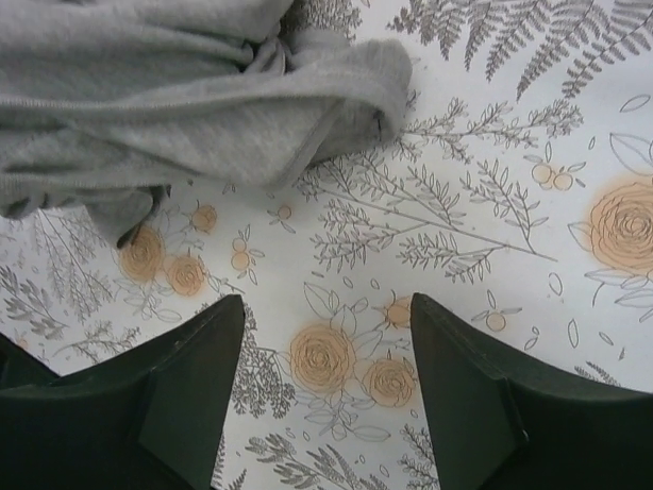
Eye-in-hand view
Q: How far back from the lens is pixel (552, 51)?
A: Its depth is about 0.20 metres.
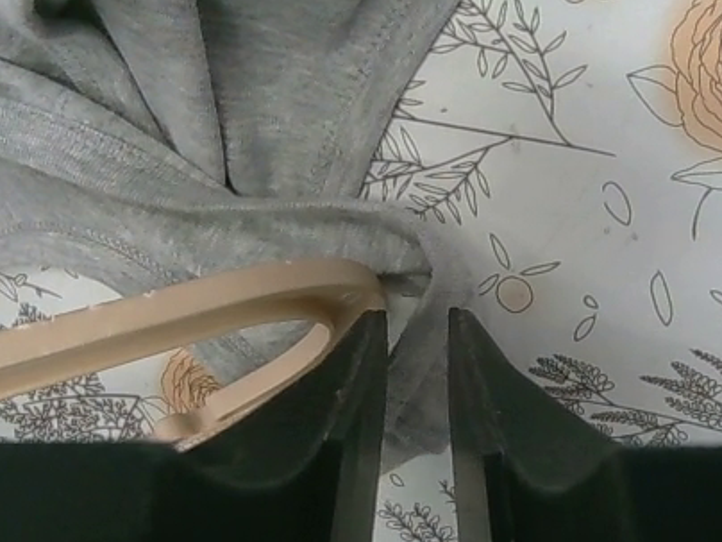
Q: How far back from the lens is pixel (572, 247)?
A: Its depth is about 0.16 metres.
